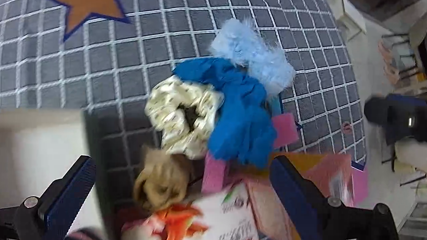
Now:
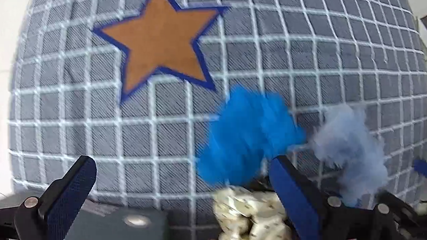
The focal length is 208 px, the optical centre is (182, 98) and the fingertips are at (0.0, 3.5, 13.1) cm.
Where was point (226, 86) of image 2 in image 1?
[137, 19]
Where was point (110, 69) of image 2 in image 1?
[57, 20]
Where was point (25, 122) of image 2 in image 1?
out of view
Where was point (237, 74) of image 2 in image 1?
[145, 12]
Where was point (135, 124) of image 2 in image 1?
[74, 53]
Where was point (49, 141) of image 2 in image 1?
[6, 81]
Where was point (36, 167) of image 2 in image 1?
out of view
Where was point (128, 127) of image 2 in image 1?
[69, 56]
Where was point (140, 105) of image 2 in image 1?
[78, 40]
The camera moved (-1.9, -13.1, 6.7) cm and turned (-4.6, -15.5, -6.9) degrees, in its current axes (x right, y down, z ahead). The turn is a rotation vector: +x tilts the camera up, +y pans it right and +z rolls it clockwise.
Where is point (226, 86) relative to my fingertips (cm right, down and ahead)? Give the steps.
Same point in image 1: (137, 19)
Lens distortion: too large to triangulate
Estimated depth ≈ 21.9 cm
Right of the camera = (x − centre x) × depth / focal length = (226 − 182) × 21.9 / 208 = 4.6 cm
Down from the camera = (y − centre y) × depth / focal length = (86 − 98) × 21.9 / 208 = -1.3 cm
From the fingertips = (right, down, depth) − fingertips = (4.6, -1.3, 21.9) − (0.0, 3.5, 13.1) = (4.6, -4.8, 8.8) cm
Between the fingers? no
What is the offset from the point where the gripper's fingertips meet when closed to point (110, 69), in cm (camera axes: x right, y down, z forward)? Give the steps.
Same point in image 1: (57, 20)
Lens distortion: too large to triangulate
Estimated depth ≈ 22.8 cm
Right of the camera ≈ -8.3 cm
Down from the camera ≈ -3.3 cm
From the fingertips = (right, down, depth) − fingertips = (-8.3, -3.3, 22.8) − (0.0, 3.5, 13.1) = (-8.3, -6.8, 9.7) cm
Between the fingers? no
